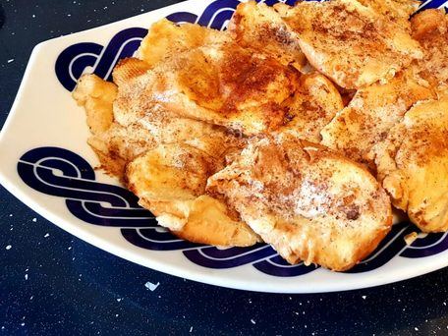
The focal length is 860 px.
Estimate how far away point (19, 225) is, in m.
0.54
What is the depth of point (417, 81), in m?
0.54
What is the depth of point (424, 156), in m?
0.49
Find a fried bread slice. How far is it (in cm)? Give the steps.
Position in the image: (306, 201)
Opposite edges: (227, 166), (384, 235)
Span in pixels = sqrt((384 - 227)^2 + (235 - 166)^2) = 171 px
Physical span: about 9.5 cm
Depth = focal length * physical span / span in pixels = 860 * 9.5 / 171 = 47.8 cm
